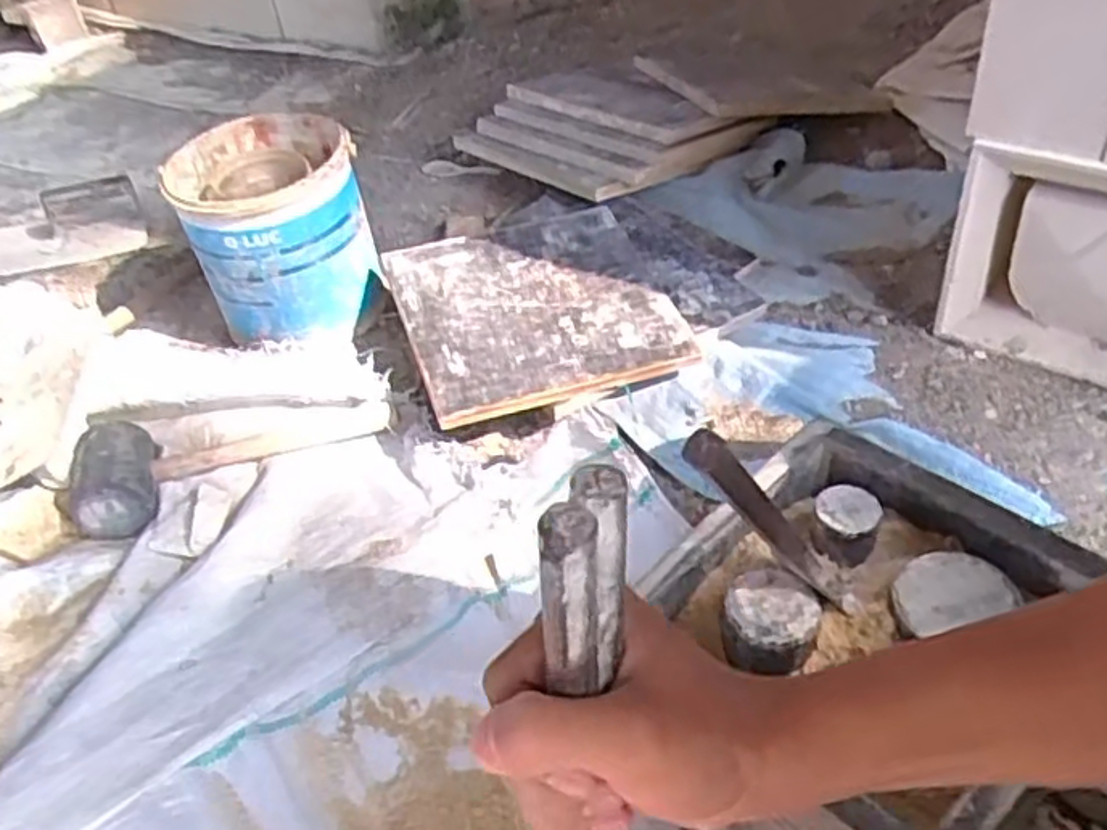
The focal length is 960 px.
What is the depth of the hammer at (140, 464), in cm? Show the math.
Edges: (77, 532), (388, 402)
Real span across the view ~ 30.5 cm
Span in pixels = sqrt((388 - 77)**2 + (532 - 402)**2) = 337 px
Distance from the camera = focal length * real span / span in pixels = 960 * 30.5 / 337 = 86.9 cm
